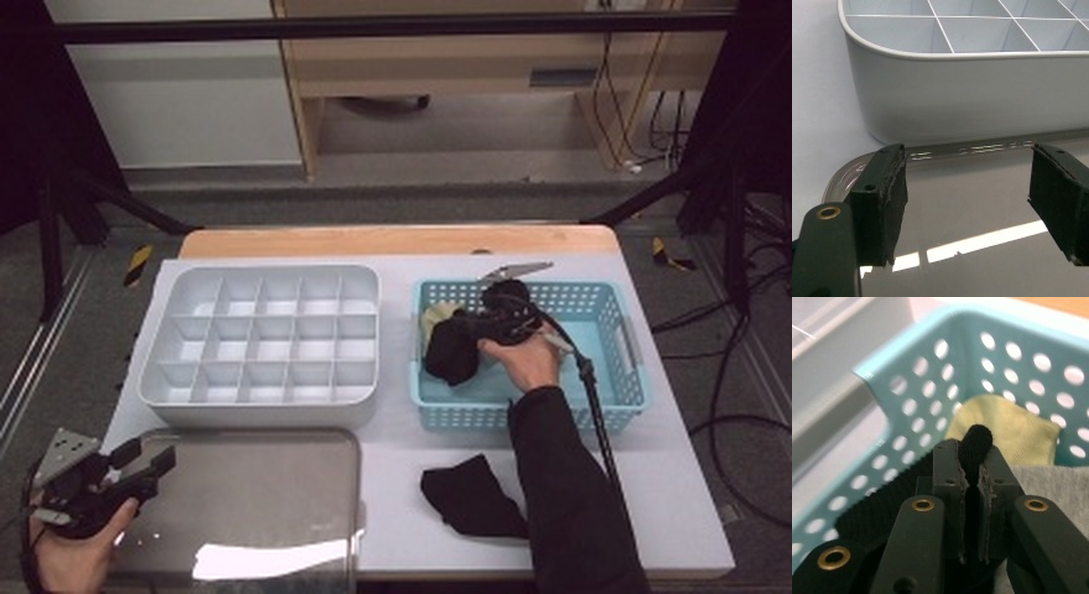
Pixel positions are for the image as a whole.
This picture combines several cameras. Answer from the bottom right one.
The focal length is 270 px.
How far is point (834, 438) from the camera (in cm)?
11.8
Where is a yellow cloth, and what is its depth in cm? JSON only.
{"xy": [1016, 430], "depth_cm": 14.5}
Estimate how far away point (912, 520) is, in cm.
6.5
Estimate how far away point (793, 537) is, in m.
0.13
